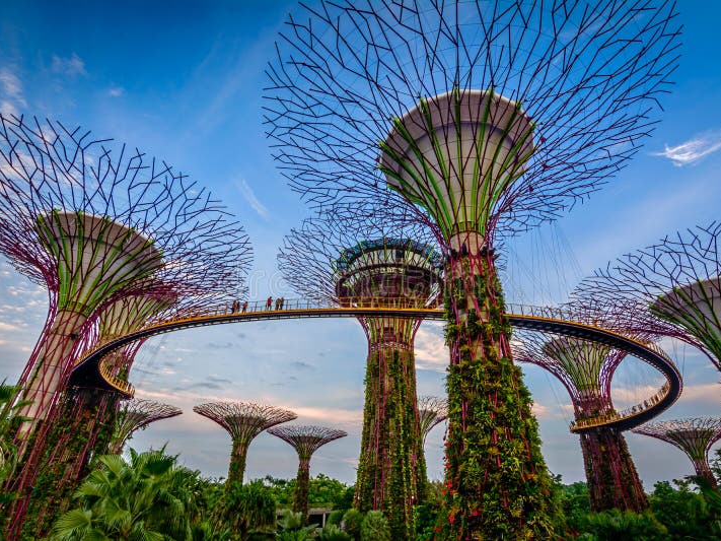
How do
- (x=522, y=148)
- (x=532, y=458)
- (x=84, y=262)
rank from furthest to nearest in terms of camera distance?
1. (x=84, y=262)
2. (x=522, y=148)
3. (x=532, y=458)

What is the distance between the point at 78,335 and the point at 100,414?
9.08 meters

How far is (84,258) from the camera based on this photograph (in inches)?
606

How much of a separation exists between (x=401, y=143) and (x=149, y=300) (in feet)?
57.9

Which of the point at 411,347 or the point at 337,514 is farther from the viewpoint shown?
the point at 411,347

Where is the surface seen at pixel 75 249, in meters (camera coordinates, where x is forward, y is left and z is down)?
(15.22, 10.70, -0.81)

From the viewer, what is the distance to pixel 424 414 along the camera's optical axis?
31446 millimetres

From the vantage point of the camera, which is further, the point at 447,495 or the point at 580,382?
the point at 580,382

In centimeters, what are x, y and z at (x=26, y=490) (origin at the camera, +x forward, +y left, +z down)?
(1365, 1119, 740)

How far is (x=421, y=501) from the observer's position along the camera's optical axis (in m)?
20.2

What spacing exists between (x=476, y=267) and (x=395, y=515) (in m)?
14.5

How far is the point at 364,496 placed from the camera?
19.3 m

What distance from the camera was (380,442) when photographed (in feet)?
67.2

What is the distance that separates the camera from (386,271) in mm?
25491

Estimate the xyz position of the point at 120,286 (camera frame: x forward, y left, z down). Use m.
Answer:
(15.84, 9.41, 0.63)

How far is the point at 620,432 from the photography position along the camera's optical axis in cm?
2550

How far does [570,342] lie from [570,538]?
21.0m

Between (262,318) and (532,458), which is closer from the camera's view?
(532,458)

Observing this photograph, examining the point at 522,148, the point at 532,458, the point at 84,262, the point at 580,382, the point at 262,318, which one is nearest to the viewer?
the point at 532,458

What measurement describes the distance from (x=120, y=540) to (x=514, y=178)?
11917 millimetres

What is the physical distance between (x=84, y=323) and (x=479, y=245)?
14.4 meters

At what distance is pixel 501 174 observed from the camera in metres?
10.5

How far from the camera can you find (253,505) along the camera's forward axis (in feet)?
45.2
